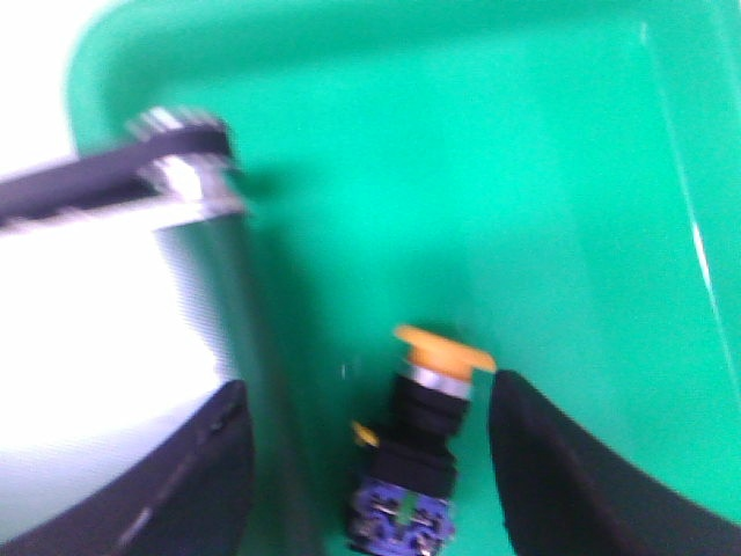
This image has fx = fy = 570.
Query: Which of the green tray at (556, 175) and the button at (423, 440) is closer to the fingertips of the robot arm?
Result: button
